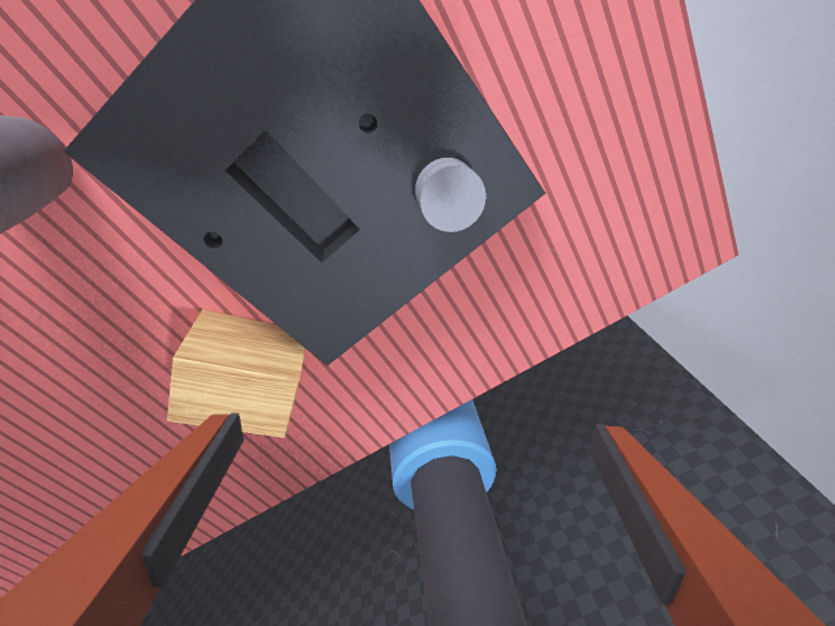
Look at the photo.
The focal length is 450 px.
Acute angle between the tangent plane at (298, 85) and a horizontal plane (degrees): 0
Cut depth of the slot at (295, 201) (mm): 21
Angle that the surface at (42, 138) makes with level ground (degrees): 83
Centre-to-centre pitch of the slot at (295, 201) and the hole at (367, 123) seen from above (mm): 55
